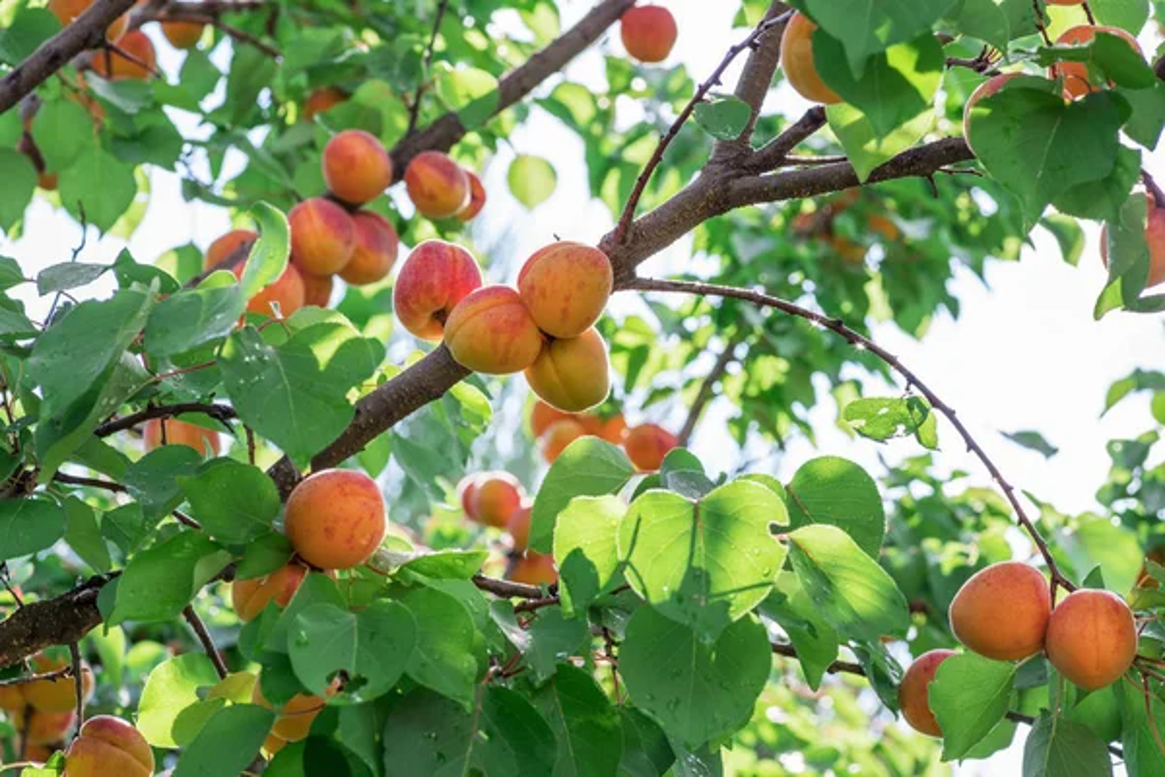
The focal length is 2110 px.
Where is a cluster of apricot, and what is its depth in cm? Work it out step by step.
Location: (1028, 632)
Edge pixels: (911, 665), (1131, 614)
Span in pixels = √((1131 − 911)² + (665 − 614)²) = 226 px
Actual span ≈ 10.9 cm
Distance = focal length × actual span / span in pixels = 2110 × 10.9 / 226 = 101.8 cm
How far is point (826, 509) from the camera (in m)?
1.025
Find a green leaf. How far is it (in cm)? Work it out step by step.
Location: (703, 552)
Edge pixels: (626, 570), (787, 521)
Span in pixels = √((787 − 626)² + (570 − 521)²) = 168 px
Actual span ≈ 7.2 cm
Distance = focal length × actual span / span in pixels = 2110 × 7.2 / 168 = 90.4 cm
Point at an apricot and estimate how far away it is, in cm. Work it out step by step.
Location: (336, 519)
Edge pixels: (292, 542), (381, 496)
Span in pixels = √((381 − 292)² + (542 − 496)²) = 100 px
Actual span ≈ 4.6 cm
Distance = focal length × actual span / span in pixels = 2110 × 4.6 / 100 = 97.1 cm
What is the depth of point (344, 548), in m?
0.966
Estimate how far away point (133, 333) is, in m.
0.917
